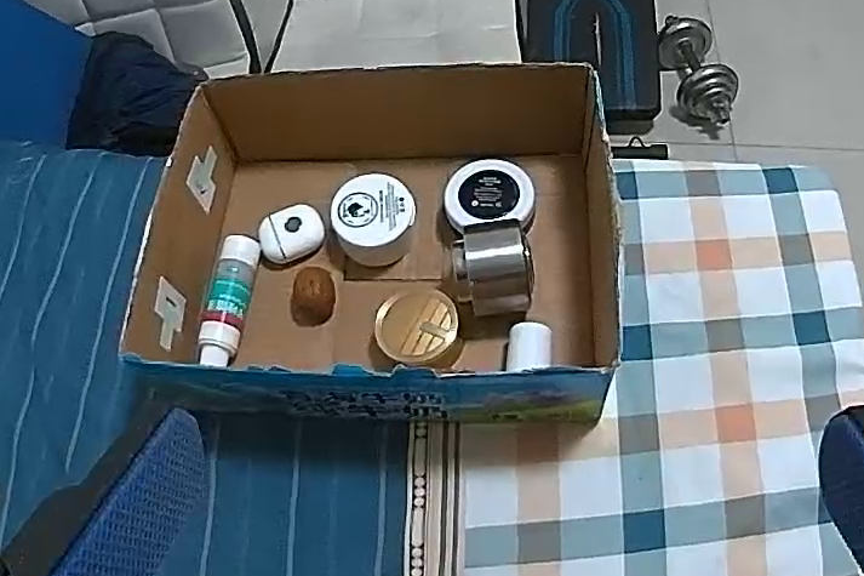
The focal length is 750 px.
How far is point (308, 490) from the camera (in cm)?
49.2
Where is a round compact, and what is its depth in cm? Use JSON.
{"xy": [490, 189], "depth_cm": 59.3}
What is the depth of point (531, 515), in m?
0.48
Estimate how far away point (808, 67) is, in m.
1.67
